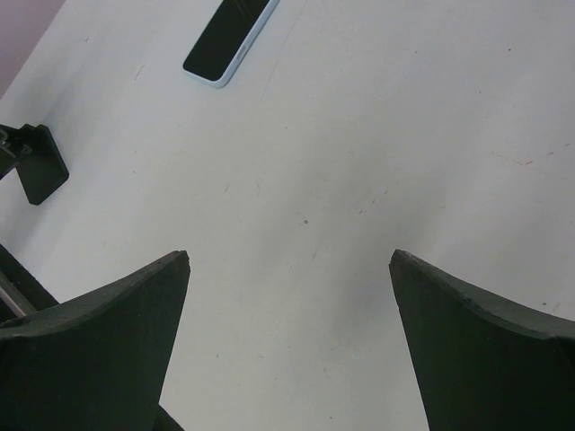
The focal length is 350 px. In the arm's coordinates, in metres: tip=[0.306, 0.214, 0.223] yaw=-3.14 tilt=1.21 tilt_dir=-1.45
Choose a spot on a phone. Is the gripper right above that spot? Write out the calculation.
Phone: at (238, 20)
Going straight down, the gripper lands at: (357, 297)
Offset right in the image: about -0.125 m
Offset up in the image: about 0.347 m
Image right, in the arm's axes = (cos(yaw), sin(yaw)) = (cos(-3.14), sin(-3.14)) = (-1.000, -0.002)
Image up, in the arm's axes = (-sin(yaw), cos(yaw)) = (0.002, -1.000)
Move = offset right * image right + offset up * image up = -0.125 * (-1.000, -0.002) + 0.347 * (0.002, -1.000) = (0.126, -0.347) m
New position = tip + move = (0.306, 0.214) + (0.126, -0.347) = (0.432, -0.133) m
Distance to move = sqrt(0.126^2 + (-0.347)^2) = 0.369 m
Lined up (within 0.02 m)? 0.369 >= 0.02, so no
